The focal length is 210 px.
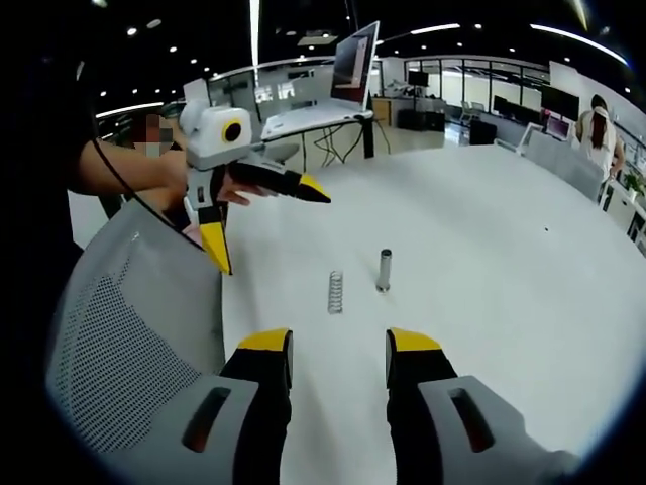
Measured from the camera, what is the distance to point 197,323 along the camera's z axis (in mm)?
207

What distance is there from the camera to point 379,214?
1.212ft

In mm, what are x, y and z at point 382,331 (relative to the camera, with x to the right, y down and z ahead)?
(51, 94, 201)

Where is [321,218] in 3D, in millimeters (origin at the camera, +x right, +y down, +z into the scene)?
(-18, -37, 377)

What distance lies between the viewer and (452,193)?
0.41 metres

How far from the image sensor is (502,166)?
1.801 ft

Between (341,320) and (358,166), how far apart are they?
460mm

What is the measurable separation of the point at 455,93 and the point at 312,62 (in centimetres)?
368.4

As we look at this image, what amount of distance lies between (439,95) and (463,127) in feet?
4.01

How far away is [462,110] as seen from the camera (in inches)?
151.18

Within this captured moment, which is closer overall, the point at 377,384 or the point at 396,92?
the point at 377,384

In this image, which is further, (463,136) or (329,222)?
(463,136)

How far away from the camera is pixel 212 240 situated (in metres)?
0.18

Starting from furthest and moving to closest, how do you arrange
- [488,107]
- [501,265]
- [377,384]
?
[488,107], [501,265], [377,384]

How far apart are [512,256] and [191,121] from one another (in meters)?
0.47

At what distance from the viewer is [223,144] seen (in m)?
0.19

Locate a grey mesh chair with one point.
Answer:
(122, 323)

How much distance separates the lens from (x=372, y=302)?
23.2cm
